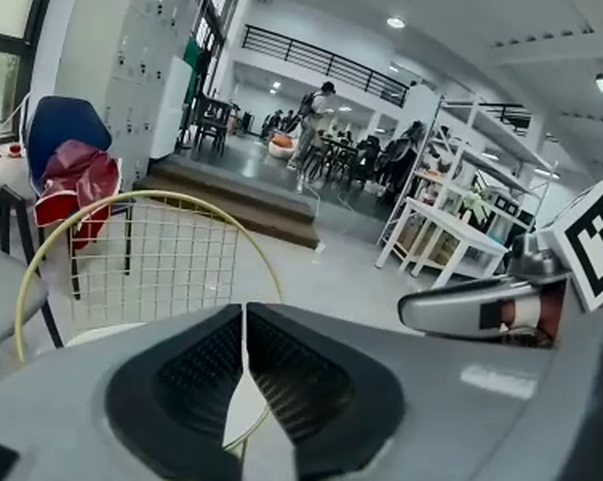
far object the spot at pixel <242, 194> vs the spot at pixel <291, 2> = spot at pixel <291, 2>
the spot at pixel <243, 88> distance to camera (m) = 3.81
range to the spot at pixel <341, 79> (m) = 3.96
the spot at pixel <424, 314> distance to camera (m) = 0.20
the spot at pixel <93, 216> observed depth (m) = 0.70
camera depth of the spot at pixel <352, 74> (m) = 3.95
